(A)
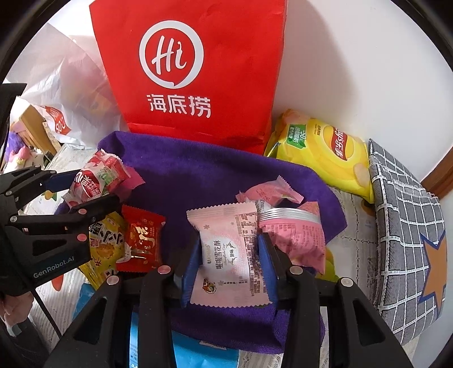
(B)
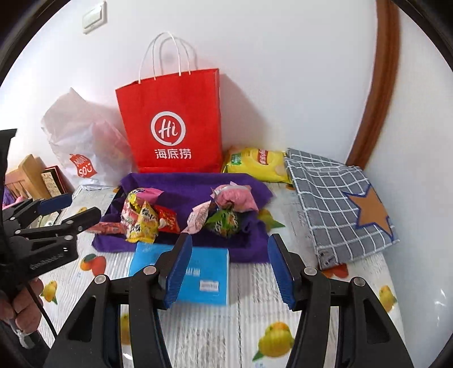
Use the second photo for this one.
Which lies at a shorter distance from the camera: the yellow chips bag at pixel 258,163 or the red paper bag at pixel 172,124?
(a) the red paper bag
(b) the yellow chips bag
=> a
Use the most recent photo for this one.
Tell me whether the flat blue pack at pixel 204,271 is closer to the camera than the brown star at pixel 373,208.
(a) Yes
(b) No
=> a
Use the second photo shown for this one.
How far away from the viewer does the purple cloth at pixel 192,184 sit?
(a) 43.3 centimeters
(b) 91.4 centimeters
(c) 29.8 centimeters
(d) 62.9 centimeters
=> a
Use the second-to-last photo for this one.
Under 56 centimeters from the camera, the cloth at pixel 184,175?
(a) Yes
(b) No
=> a
